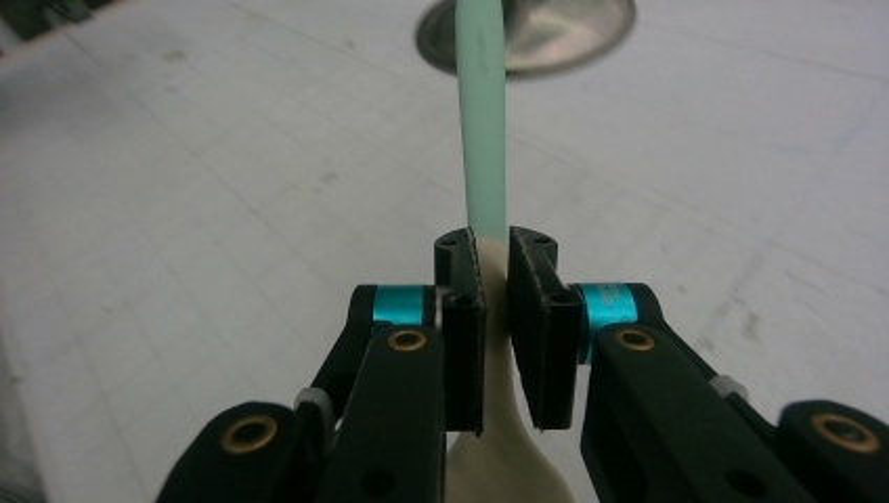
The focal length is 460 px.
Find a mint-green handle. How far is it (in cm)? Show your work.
Position in the image: (476, 147)
Edges: (461, 122), (503, 120)
Size in pixels = sqrt((503 - 461)**2 + (122 - 120)**2) = 42 px
Actual size ~ 1.0 cm
Distance = focal length * actual size / size in pixels = 460 * 1.0 / 42 = 11.0 cm
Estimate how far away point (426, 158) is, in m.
0.247
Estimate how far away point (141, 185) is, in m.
0.279
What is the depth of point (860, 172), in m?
0.193
